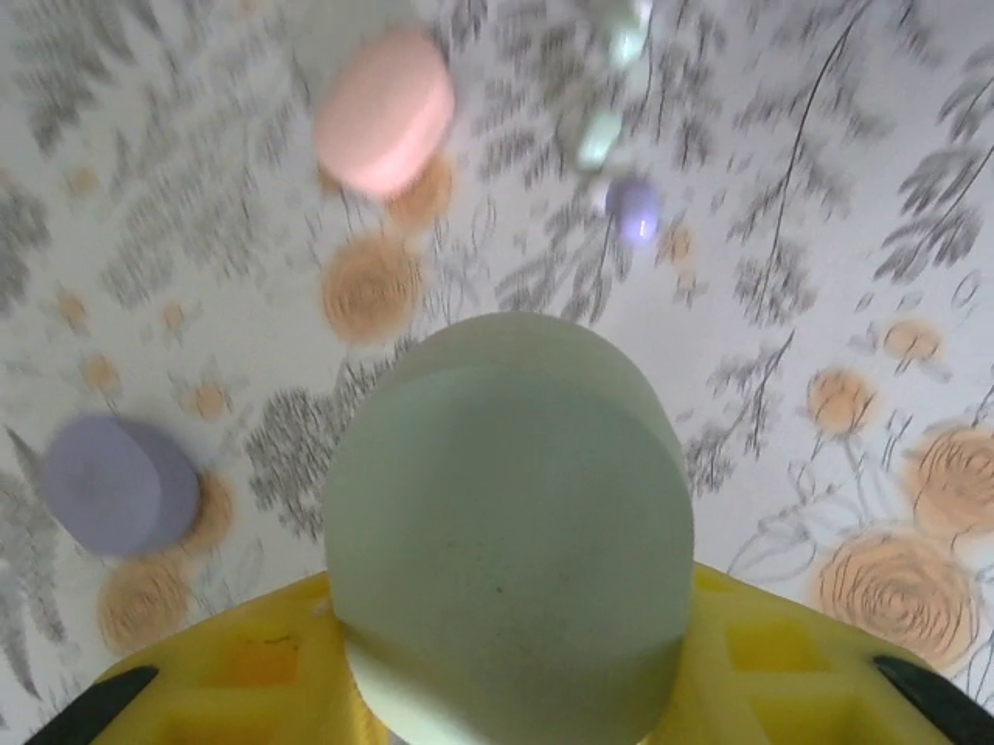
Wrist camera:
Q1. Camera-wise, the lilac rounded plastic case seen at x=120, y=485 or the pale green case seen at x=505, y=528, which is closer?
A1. the pale green case

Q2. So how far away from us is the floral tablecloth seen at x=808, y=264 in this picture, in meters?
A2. roughly 0.189 m

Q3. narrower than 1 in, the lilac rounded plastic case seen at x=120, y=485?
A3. no

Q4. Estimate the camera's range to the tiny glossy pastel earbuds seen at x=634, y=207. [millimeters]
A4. roughly 192 mm

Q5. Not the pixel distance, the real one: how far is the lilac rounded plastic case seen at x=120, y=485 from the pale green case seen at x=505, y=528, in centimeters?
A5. roughly 19.9 cm

